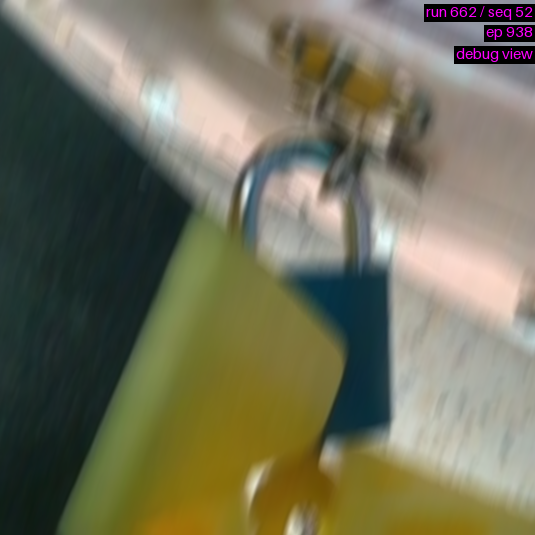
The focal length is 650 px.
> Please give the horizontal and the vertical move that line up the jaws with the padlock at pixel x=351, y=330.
Right 0.007 m, then up 0.023 m
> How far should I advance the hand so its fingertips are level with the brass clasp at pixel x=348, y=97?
0.014 m
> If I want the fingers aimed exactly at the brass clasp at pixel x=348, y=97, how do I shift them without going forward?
Right 0.007 m, then up 0.051 m
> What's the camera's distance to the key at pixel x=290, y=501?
0.090 m
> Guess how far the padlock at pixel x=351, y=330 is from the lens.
0.085 m
